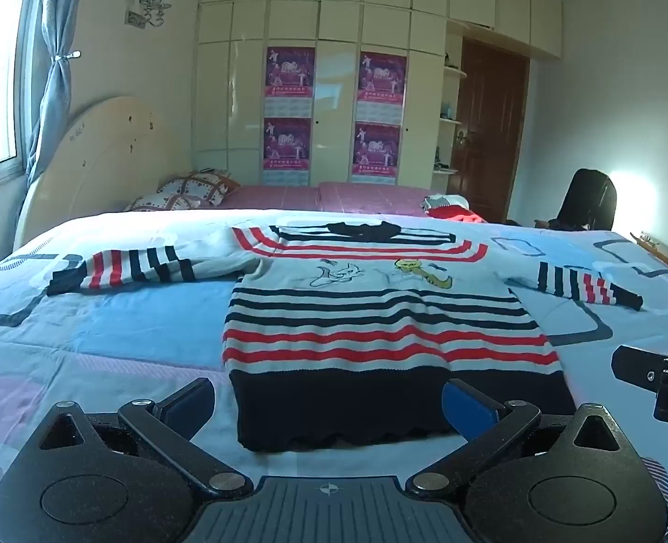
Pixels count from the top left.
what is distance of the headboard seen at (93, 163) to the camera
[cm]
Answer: 121.6
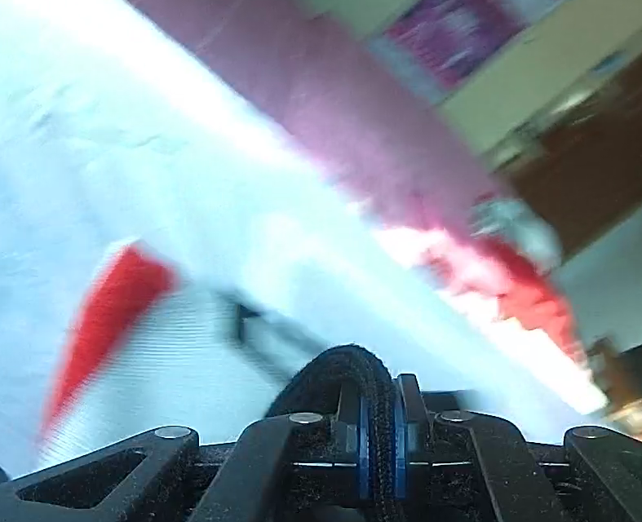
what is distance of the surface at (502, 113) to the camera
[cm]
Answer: 265.0
